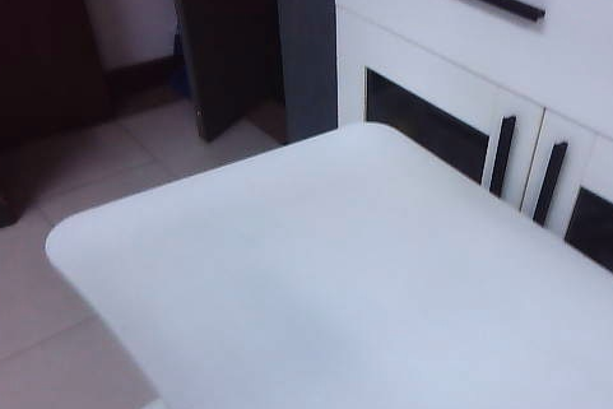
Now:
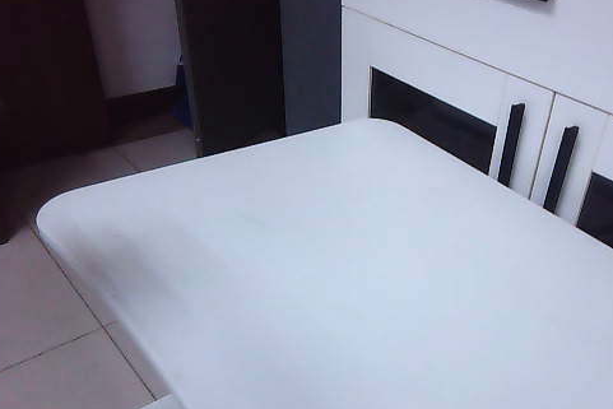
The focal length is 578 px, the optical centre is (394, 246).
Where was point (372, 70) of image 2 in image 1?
[367, 71]
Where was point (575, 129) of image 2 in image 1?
[564, 145]
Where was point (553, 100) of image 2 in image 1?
[543, 115]
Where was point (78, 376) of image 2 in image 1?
[91, 357]
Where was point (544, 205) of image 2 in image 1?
[535, 216]
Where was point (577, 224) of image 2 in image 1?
[567, 237]
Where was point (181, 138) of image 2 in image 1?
[181, 109]
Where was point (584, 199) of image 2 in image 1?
[572, 211]
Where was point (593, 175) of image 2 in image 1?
[581, 189]
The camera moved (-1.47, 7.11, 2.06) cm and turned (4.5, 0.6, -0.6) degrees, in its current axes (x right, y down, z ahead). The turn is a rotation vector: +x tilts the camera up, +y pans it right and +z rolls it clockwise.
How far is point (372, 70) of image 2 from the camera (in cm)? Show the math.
In image 1: (367, 71)
Lens distortion: small
With the camera's turn undone = (367, 71) rotated by (-4.5, -0.6, 0.6) degrees = (363, 119)
Shift in y = 119 − 70 = 49 px
Pixels from centre = 119 − 246 = -127 px
Depth = (focal length × move down − pixels from centre × move ahead) ÷ shift = (578 × 7.11 − (-127) × 2.06) ÷ 49 = (4109.58 − (-261.62)) ÷ 49 = 4371.2 ÷ 49 = 89.2 cm
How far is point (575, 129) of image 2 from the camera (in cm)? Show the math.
In image 1: (564, 145)
Lens distortion: small
With the camera's turn undone = (564, 145) rotated by (-4.5, -0.6, 0.6) degrees = (557, 193)
Shift in y = 193 − 129 = 64 px
Pixels from centre = 193 − 246 = -53 px
Depth = (focal length × move down − pixels from centre × move ahead) ÷ shift = (578 × 7.11 − (-53) × 2.06) ÷ 64 = (4109.58 − (-109.18)) ÷ 64 = 4218.76 ÷ 64 = 65.9 cm
